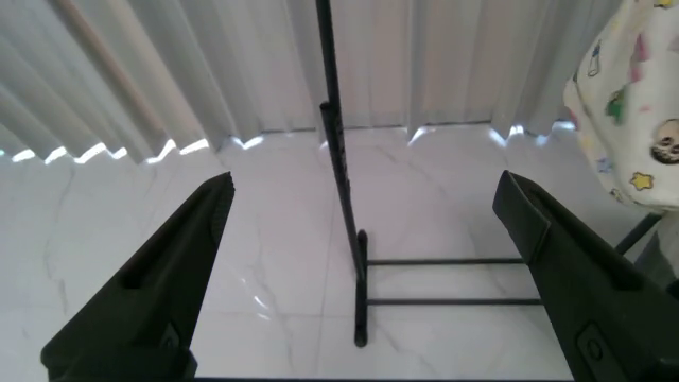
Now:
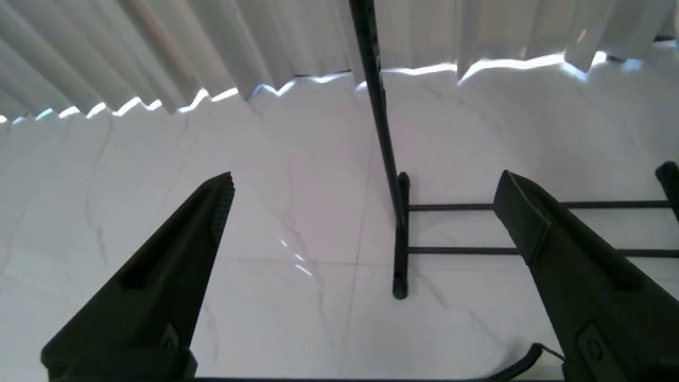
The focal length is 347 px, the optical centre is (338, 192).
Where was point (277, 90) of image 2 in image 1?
[244, 143]
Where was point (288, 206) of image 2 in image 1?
[257, 260]
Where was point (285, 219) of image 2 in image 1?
[255, 272]
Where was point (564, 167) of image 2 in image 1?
[494, 225]
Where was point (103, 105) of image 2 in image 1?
[63, 150]
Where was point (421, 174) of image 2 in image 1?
[377, 232]
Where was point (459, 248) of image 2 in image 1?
[411, 299]
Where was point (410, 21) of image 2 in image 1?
[366, 94]
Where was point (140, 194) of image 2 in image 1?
[106, 246]
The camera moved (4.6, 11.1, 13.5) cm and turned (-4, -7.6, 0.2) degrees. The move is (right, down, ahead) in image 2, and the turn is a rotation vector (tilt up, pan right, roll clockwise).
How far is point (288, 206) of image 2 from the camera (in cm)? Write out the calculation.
Match in image 1: (257, 260)
Lens distortion: small
With the camera's turn undone = (257, 260) rotated by (4, 7.6, -0.2) degrees = (305, 234)
Disparity in y = 234 − 206 = 28 px
Pixels from centre = 234 − 192 = 42 px
Depth = (focal length × move down − pixels from centre × move ahead) / disparity = (347 × 11.1 − 42 × 13.5) / 28 = (3851.7 − 567) / 28 = 3284.7 / 28 = 117.3 cm
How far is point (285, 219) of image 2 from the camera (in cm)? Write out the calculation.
Match in image 1: (255, 272)
Lens distortion: small
With the camera's turn undone = (255, 272) rotated by (4, 7.6, -0.2) degrees = (303, 246)
Disparity in y = 246 − 219 = 27 px
Pixels from centre = 246 − 192 = 54 px
Depth = (focal length × move down − pixels from centre × move ahead) / disparity = (347 × 11.1 − 54 × 13.5) / 27 = (3851.7 − 729) / 27 = 3122.7 / 27 = 115.7 cm
